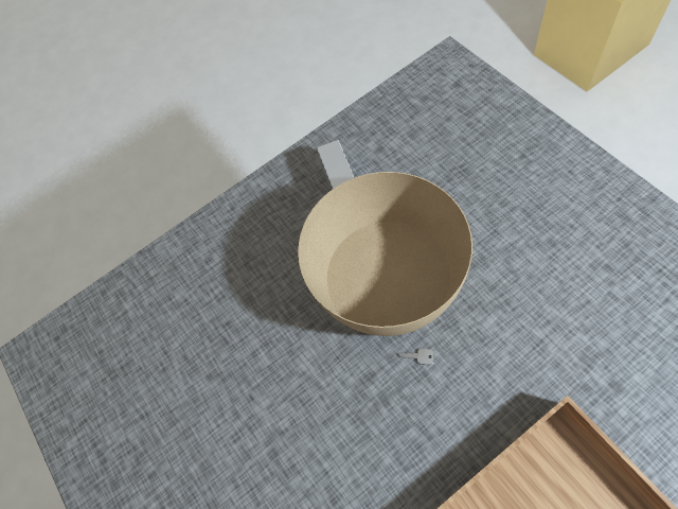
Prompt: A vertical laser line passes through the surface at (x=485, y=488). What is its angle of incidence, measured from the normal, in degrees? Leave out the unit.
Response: 0

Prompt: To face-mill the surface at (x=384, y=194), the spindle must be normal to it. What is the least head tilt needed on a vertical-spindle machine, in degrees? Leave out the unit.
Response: 78

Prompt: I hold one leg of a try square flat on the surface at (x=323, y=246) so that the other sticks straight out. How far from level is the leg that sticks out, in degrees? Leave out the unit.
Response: 17

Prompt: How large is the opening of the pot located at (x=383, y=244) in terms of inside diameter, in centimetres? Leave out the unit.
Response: 20.2

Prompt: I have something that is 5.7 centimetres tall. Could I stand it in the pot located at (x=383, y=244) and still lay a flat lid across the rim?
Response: Yes

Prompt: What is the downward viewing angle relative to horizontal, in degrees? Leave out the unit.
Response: 63

